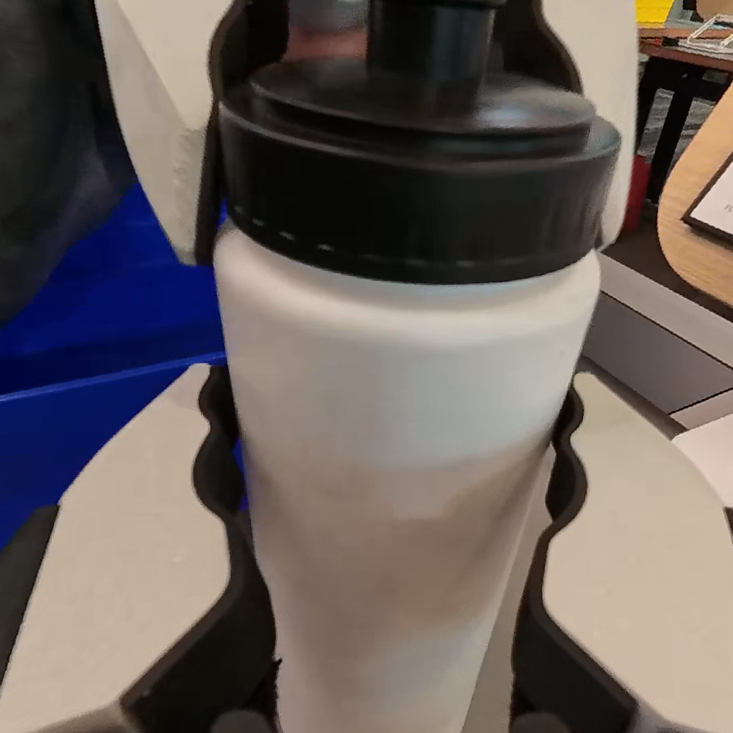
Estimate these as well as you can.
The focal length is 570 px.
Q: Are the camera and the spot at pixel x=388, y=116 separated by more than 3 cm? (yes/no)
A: Yes.
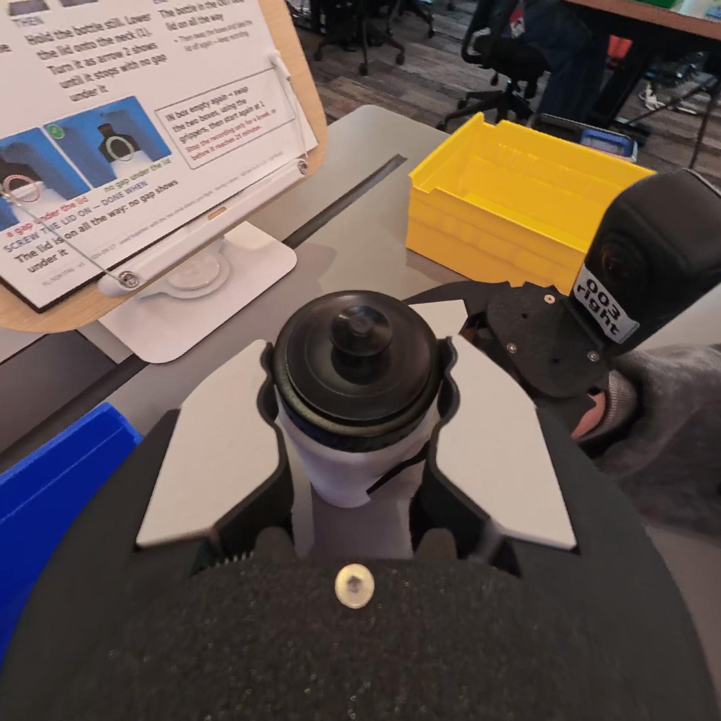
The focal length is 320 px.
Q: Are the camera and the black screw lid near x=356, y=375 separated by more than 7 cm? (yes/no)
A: Yes.
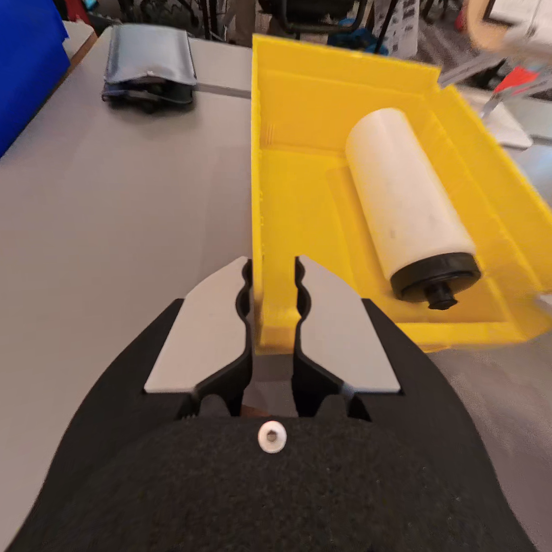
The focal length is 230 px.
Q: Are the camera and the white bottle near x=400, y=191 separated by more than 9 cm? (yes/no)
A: Yes.
